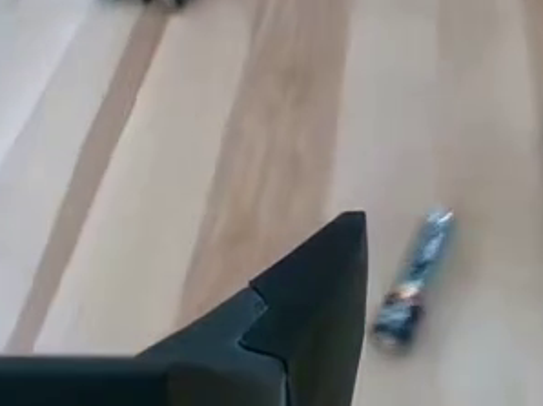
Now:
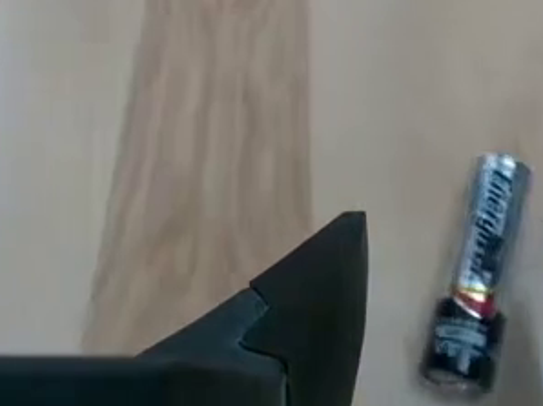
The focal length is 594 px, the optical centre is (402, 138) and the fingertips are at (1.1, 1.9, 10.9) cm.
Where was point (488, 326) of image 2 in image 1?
[412, 310]
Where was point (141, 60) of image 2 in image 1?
[229, 133]
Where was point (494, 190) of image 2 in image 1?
[432, 231]
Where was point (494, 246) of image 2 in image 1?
[425, 264]
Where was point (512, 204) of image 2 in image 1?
[443, 240]
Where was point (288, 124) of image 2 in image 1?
[317, 179]
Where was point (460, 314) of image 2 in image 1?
[398, 303]
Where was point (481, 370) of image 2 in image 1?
[404, 335]
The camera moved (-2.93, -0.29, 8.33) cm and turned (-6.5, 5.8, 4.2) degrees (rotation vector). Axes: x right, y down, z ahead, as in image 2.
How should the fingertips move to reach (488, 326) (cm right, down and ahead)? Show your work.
Match in image 1: (412, 310)
Lens distortion: small
Corrected for the turn = (412, 310) rotated by (6.5, -5.8, -4.2) degrees = (362, 240)
Shift in x = 362 − 488 = -126 px
Pixels from centre = 362 − 402 = -40 px
Depth = (focal length × move right − pixels from centre × move ahead) / shift = (594 × (-2.93) − (-40) × 8.33) / (-126) = (-1740.42 − (-333.2)) / (-126) = -1407.22 / (-126) = 11.2 cm
Right of the camera = (x − centre x) × depth / focal length = (488 − 402) × 11.2 / 594 = 1.6 cm
Down from the camera = (y − centre y) × depth / focal length = (326 − 138) × 11.2 / 594 = 3.5 cm
From the fingertips = (right, down, depth) − fingertips = (1.6, 3.5, 11.2) − (1.1, 1.9, 10.9) = (0.5, 1.6, 0.3) cm
Is that point where the fingertips would close? maybe
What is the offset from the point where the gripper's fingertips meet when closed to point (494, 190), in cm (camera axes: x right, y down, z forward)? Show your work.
Match in image 1: (432, 231)
Lens distortion: small
Corrected for the turn = (432, 231) rotated by (6.5, -5.8, -4.2) degrees = (376, 163)
Shift in x = 376 − 494 = -118 px
Pixels from centre = 376 − 402 = -26 px
Depth = (focal length × move right − pixels from centre × move ahead) / shift = (594 × (-2.93) − (-26) × 8.33) / (-118) = (-1740.42 − (-216.58)) / (-118) = -1523.84 / (-118) = 12.9 cm
Right of the camera = (x − centre x) × depth / focal length = (494 − 402) × 12.9 / 594 = 2.0 cm
Down from the camera = (y − centre y) × depth / focal length = (190 − 138) × 12.9 / 594 = 1.1 cm
From the fingertips = (right, down, depth) − fingertips = (2.0, 1.1, 12.9) − (1.1, 1.9, 10.9) = (0.9, -0.8, 2.0) cm
Is that point where the fingertips would close? no
